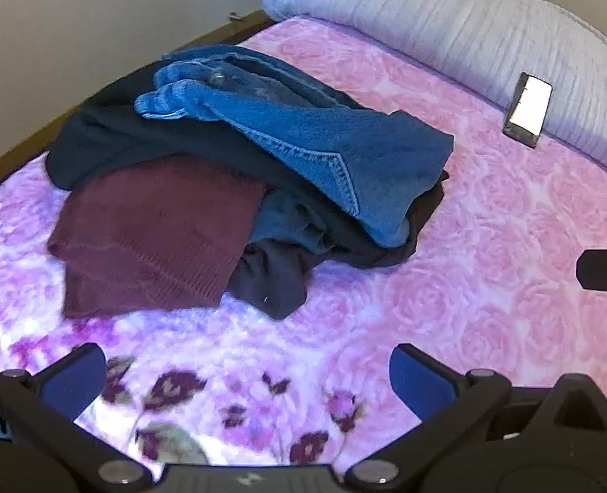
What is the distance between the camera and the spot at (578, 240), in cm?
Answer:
approximately 63.9 cm
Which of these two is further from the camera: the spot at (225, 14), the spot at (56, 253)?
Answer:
the spot at (225, 14)
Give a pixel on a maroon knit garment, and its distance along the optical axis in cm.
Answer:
(152, 243), 40.1 cm
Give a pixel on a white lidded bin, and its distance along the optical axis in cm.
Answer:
not in the image
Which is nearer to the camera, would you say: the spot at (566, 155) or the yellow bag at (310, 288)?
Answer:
not in this picture
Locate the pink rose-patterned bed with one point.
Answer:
(518, 278)
